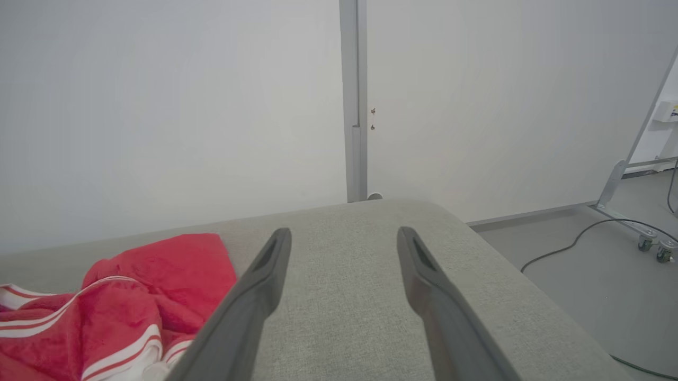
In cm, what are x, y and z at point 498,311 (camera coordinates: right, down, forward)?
(16.4, 12.5, 26.1)

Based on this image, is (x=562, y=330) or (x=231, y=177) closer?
(x=562, y=330)

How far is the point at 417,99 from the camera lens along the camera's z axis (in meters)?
0.636

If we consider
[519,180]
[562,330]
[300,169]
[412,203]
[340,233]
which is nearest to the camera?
[562,330]

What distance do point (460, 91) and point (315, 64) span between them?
14.96 inches

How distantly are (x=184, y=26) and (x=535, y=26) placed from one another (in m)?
0.788

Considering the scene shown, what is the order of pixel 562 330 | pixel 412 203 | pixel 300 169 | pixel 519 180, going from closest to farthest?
pixel 562 330
pixel 412 203
pixel 300 169
pixel 519 180

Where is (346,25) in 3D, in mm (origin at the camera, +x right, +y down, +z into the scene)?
(18, -337, 529)

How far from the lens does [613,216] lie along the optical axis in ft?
3.079

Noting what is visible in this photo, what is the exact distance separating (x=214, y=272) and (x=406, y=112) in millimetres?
547

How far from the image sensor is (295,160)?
58.2cm

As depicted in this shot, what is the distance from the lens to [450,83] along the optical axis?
0.639m

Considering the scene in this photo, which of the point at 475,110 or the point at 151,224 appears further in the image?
the point at 475,110

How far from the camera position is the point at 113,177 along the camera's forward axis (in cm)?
50.2

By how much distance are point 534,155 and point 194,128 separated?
93.8 cm

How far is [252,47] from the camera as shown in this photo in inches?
18.55

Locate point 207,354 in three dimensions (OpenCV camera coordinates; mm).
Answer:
(-29, 38, 58)

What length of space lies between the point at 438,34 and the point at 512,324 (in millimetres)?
591

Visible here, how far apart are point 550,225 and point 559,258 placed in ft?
0.659

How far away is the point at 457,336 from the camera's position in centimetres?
6.3

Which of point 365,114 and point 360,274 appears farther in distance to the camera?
point 365,114

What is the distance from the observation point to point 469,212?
83.5cm

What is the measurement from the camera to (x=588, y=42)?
67.1cm
